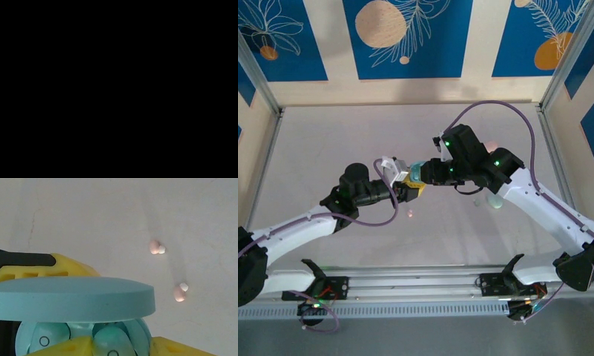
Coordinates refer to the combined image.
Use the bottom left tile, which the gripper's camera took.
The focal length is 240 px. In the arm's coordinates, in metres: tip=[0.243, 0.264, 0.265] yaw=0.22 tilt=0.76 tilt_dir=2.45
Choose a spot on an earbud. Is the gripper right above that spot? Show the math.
Earbud: pixel (114, 354)
Where the gripper would land: (121, 347)
Offset right in the picture ≈ 0.002 m
Offset up in the picture ≈ -0.001 m
Picture right, in the arm's axes = (cos(yaw), sin(yaw)) = (cos(0.22), sin(0.22)) = (0.976, 0.218)
Picture up, in the arm's axes = (-sin(yaw), cos(yaw)) = (-0.218, 0.976)
Move = offset right × picture right + offset up × picture up = 0.002 × (0.976, 0.218) + (-0.001) × (-0.218, 0.976) = (0.002, -0.001) m
New position = tip + move = (0.243, 0.264) + (0.002, -0.001) = (0.245, 0.263) m
Distance to move = √(0.002² + (-0.001)²) = 0.002 m
Lined up (within 0.02 m)? 0.002 < 0.02, so yes
